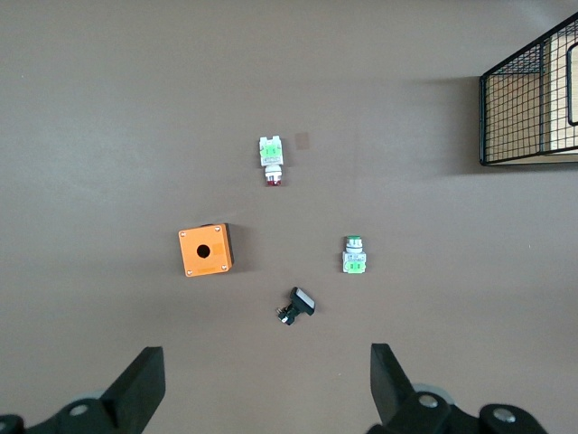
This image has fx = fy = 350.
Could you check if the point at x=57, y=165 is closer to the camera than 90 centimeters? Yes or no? yes
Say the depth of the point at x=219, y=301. 63.7 centimeters
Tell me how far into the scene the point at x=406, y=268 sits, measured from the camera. 63.5 centimeters
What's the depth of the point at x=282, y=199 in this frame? 62.5 centimeters
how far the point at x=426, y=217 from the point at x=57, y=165 66.8 centimeters
